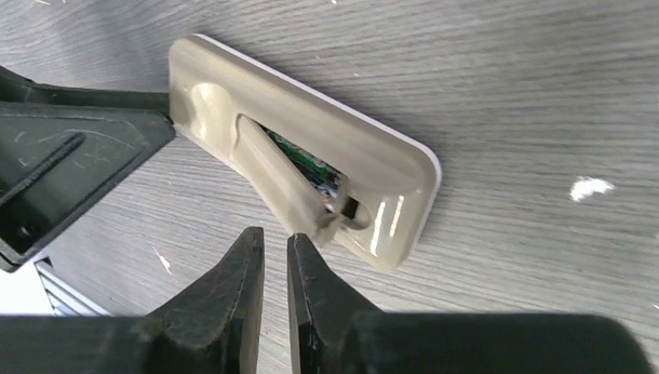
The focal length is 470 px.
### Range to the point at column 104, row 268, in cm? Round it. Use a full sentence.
Measured from the camera, the point at column 104, row 268 is 42 cm away.

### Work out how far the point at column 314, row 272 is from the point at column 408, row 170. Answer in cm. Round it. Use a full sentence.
From the point at column 314, row 272 to the point at column 408, row 170 it is 6 cm.

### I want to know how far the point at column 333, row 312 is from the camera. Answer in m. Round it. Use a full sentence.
In camera coordinates, the point at column 333, row 312 has a depth of 0.08 m.

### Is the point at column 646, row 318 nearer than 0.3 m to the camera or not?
yep

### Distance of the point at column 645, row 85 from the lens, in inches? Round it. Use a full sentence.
The point at column 645, row 85 lies at roughly 5 in from the camera.

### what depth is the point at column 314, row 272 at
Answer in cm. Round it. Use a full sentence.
From the lens, the point at column 314, row 272 is about 11 cm away.

